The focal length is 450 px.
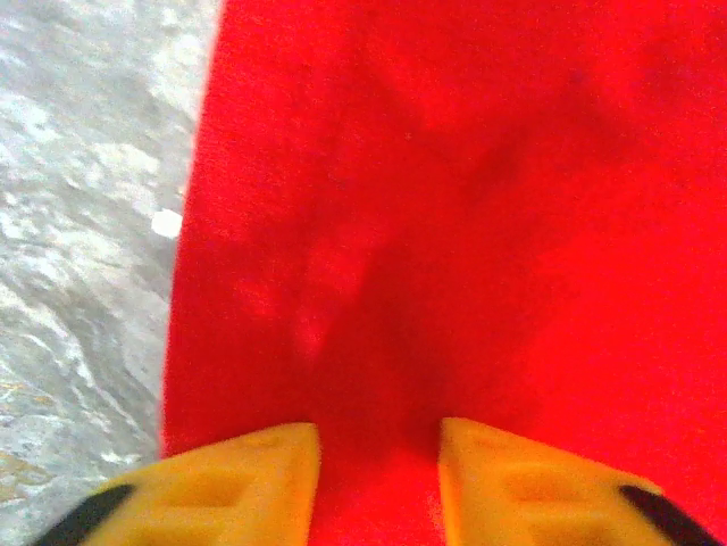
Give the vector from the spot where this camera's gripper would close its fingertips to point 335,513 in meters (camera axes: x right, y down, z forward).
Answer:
(-0.009, 0.017, 0.002)

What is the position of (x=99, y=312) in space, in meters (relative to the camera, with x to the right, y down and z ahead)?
(-0.047, 0.007, 0.077)

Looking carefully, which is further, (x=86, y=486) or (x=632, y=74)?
(x=86, y=486)

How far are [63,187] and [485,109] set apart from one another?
66 millimetres

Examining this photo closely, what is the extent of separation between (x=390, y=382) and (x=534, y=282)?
0.03m

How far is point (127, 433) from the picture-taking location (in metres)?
0.09

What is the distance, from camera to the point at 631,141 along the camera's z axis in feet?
0.23

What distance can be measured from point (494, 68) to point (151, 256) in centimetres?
6.1

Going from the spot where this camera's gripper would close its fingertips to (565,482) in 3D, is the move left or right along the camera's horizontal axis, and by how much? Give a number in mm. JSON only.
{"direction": "right", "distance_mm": 28}

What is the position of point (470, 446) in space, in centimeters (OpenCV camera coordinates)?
(1.7, 2.9, 7.5)

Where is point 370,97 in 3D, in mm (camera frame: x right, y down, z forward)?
(0, -26, 66)

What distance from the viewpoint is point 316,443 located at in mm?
88

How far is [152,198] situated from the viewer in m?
0.07

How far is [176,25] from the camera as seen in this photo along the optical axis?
60 mm

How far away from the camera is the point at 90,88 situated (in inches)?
2.46

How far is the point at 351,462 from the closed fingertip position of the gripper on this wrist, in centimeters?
0.6

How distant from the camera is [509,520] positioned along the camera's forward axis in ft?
0.18

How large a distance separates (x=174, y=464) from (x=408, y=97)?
0.219 feet

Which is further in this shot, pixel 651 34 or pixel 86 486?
pixel 86 486

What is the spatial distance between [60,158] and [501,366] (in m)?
0.08

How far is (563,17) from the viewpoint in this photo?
6.3 cm

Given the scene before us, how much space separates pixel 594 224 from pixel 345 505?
75 millimetres

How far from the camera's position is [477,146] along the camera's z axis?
0.230 ft
